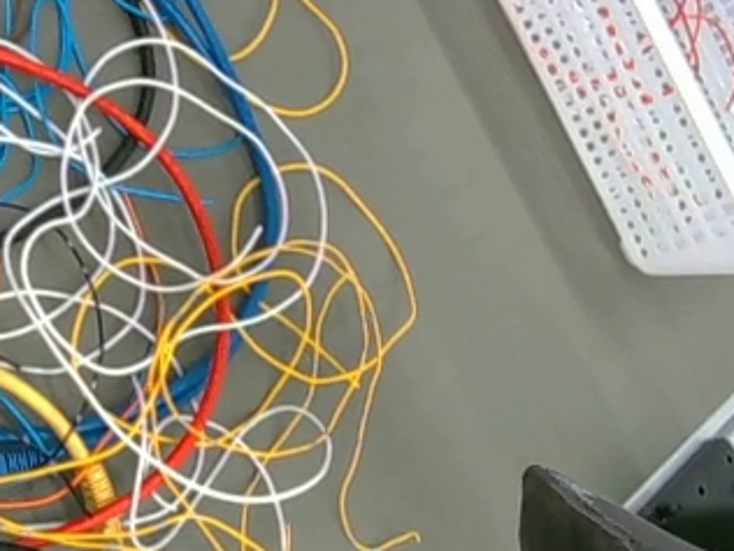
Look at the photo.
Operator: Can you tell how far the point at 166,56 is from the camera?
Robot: The depth is 432 millimetres.
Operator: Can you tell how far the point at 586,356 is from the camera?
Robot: The depth is 557 millimetres.
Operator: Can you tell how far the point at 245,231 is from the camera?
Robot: The depth is 428 millimetres.
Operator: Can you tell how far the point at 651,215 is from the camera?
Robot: The depth is 570 millimetres.
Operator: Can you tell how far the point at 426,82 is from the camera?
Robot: The depth is 539 millimetres.
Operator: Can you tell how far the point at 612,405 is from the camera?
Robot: The depth is 558 millimetres.
